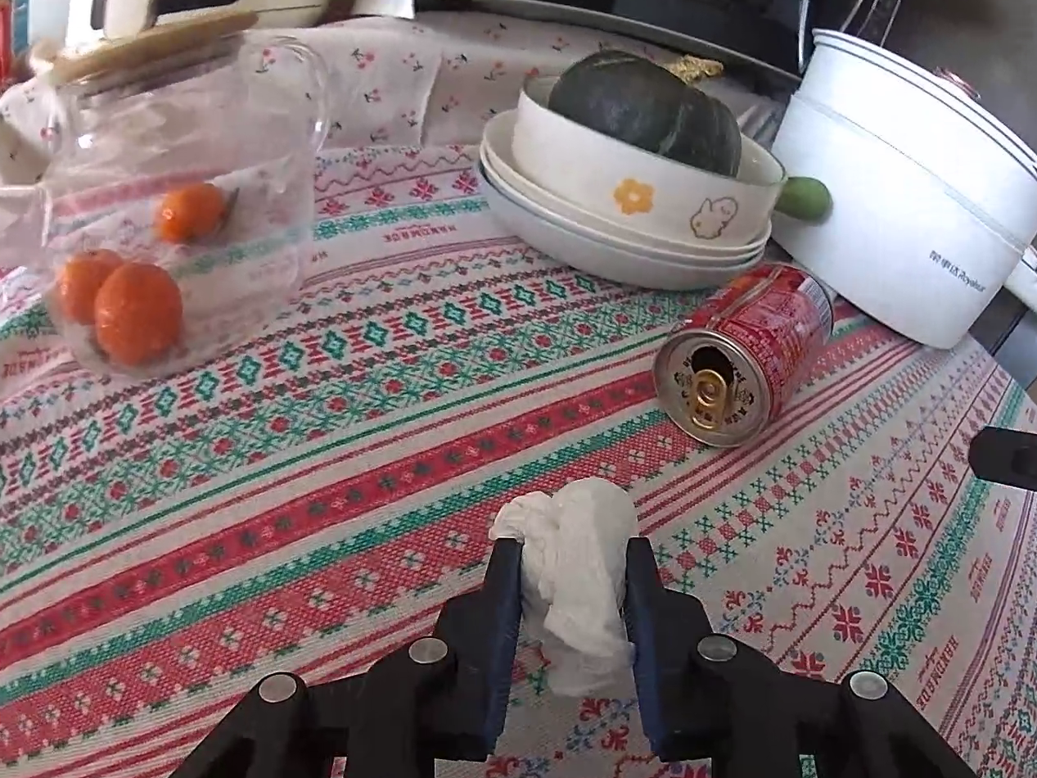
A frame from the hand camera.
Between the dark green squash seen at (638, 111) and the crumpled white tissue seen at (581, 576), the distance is 18.2cm.
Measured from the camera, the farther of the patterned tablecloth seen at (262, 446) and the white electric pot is the white electric pot.
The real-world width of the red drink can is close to 4.6cm.
